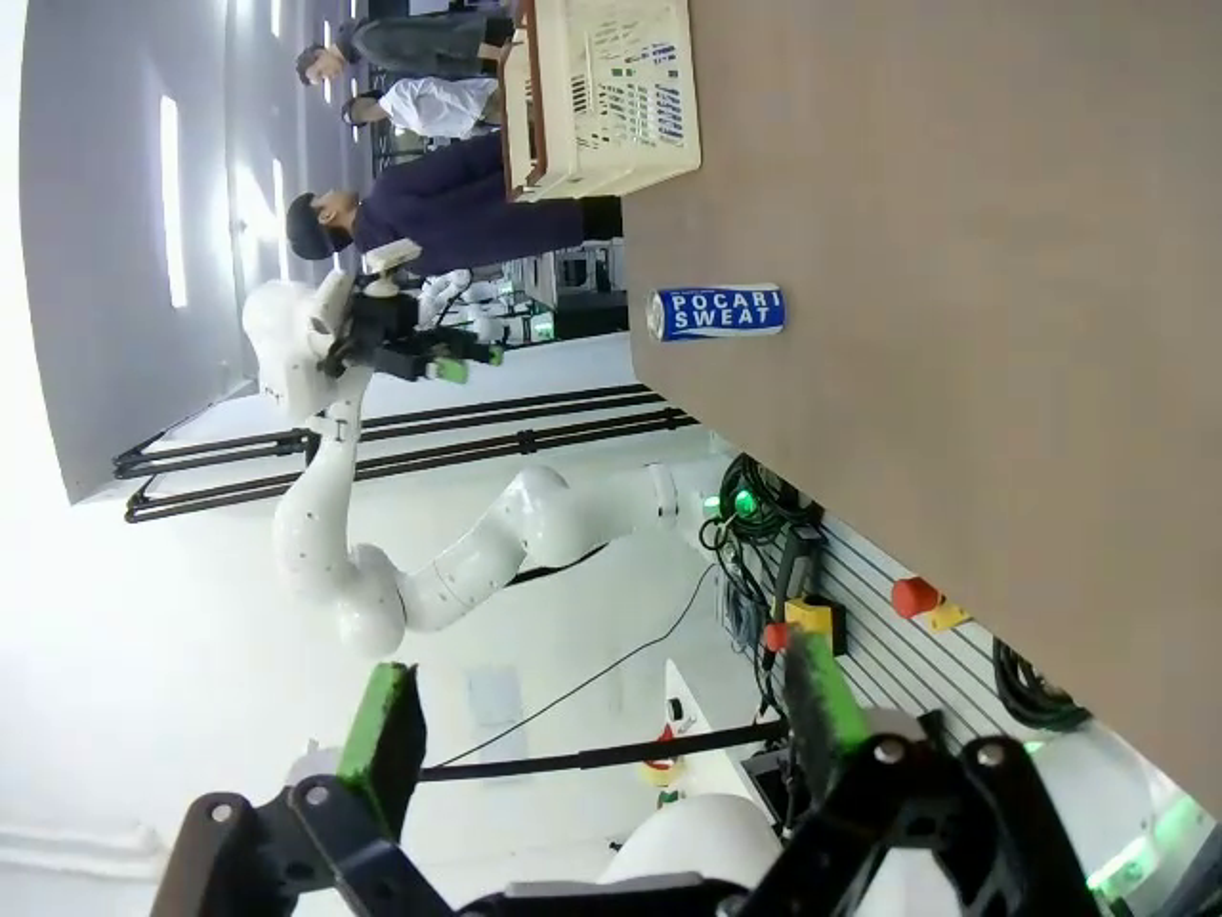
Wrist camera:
<question>What distance is the blue-and-white can @ (718, 312) from the camera at? Reply in plain English.</question>
<answer>In this image, the depth of the blue-and-white can @ (718, 312) is roughly 0.647 metres.</answer>
<question>How much jaw opening does the blue-and-white can @ (718, 312) require? Reply in plain English.</question>
<answer>To grasp the blue-and-white can @ (718, 312), the gripper must open about 0.048 metres.</answer>
<question>What length does the blue-and-white can @ (718, 312) have? Reply in plain English.</question>
<answer>The estimate for the length of the blue-and-white can @ (718, 312) is 0.141 metres.</answer>
